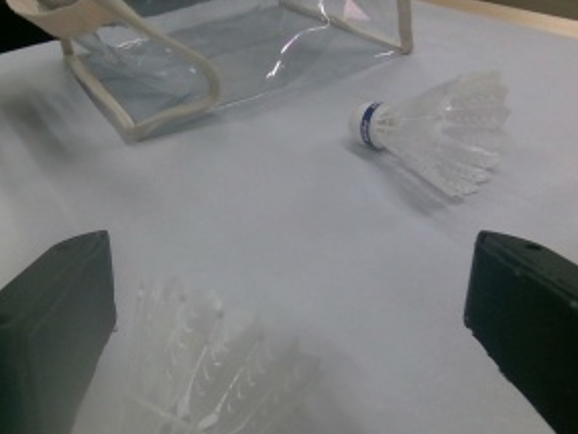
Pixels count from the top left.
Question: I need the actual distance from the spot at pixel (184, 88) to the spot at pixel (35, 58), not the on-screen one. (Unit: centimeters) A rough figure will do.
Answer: About 21 cm.

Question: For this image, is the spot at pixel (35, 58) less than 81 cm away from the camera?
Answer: yes

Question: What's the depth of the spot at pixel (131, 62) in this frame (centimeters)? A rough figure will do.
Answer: 37 cm.

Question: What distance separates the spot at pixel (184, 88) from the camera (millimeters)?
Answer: Its depth is about 332 mm.

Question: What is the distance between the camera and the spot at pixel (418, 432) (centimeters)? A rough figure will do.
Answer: About 14 cm.

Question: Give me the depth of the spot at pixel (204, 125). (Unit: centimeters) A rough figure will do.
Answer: About 30 cm.

